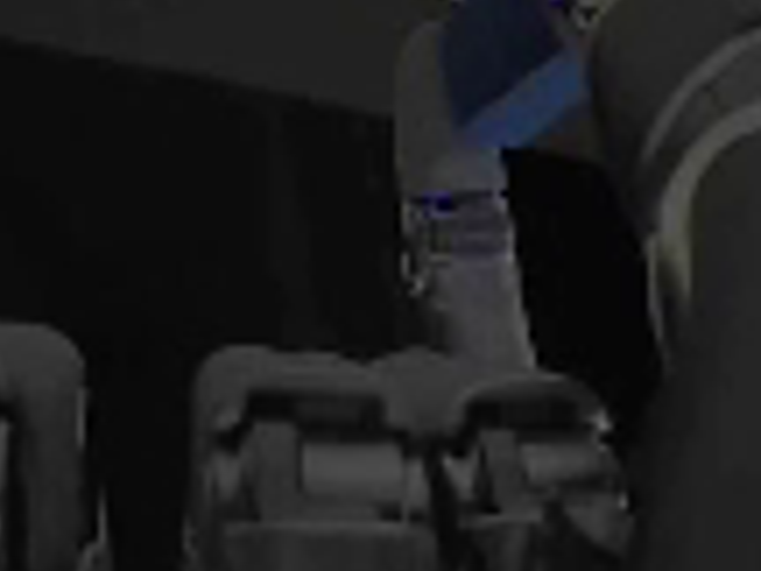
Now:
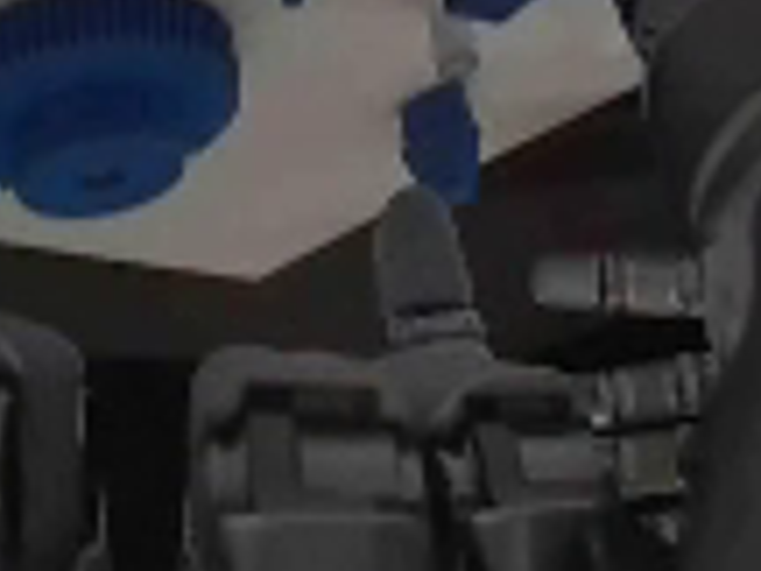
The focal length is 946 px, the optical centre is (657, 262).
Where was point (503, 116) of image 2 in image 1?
out of view
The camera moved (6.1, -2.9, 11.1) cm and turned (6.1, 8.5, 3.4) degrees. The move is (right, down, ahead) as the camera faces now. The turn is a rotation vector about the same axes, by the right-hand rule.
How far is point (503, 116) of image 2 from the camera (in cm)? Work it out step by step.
In image 1: out of view, so can't triangulate
Depth ≈ 28.4 cm
